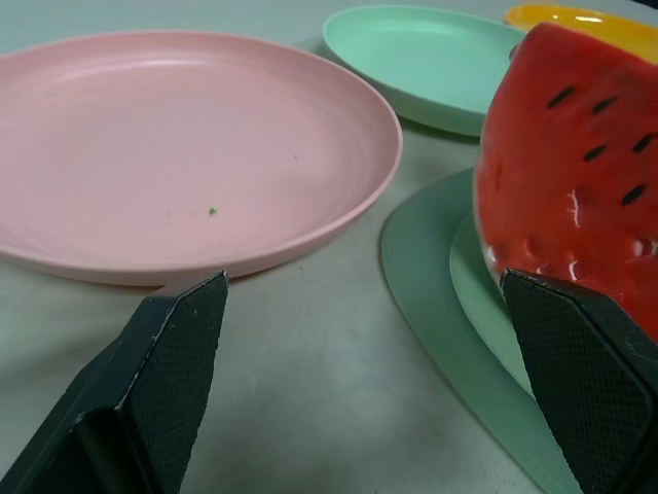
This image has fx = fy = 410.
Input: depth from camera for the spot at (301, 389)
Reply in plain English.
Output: It's 12.4 cm away.
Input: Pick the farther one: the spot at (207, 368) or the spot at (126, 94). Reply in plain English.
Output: That's the spot at (126, 94).
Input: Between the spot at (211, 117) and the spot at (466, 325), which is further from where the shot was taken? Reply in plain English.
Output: It would be the spot at (211, 117).
